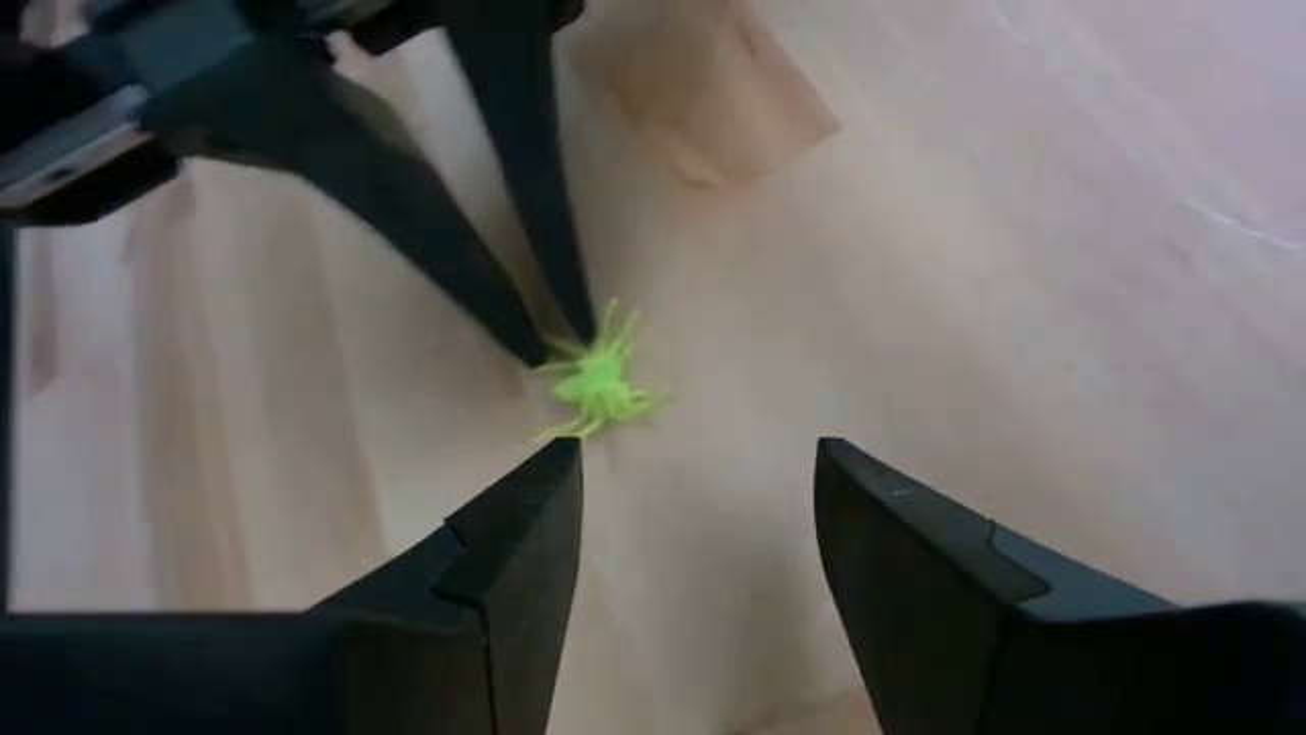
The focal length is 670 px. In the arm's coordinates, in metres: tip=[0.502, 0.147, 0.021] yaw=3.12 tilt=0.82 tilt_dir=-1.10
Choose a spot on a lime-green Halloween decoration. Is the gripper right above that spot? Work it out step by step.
Lime-green Halloween decoration: pixel (609, 401)
Going straight down, the gripper lands at: (749, 493)
Error right in the image: about -0.028 m
Error up in the image: about 0.020 m
Image right, in the arm's axes = (cos(yaw), sin(yaw)) = (cos(3.12), sin(3.12)) = (-1.000, 0.022)
Image up, in the arm's axes = (-sin(yaw), cos(yaw)) = (-0.022, -1.000)
Move = error right * image right + error up * image up = -0.028 * (-1.000, 0.022) + 0.020 * (-0.022, -1.000) = (0.028, -0.021) m
Target = tip + move = (0.502, 0.147) + (0.028, -0.021) = (0.530, 0.126) m
Length of the move = sqrt(0.028^2 + (-0.021)^2) = 0.035 m
Lined up (within 0.02 m)? 0.035 >= 0.02, so no
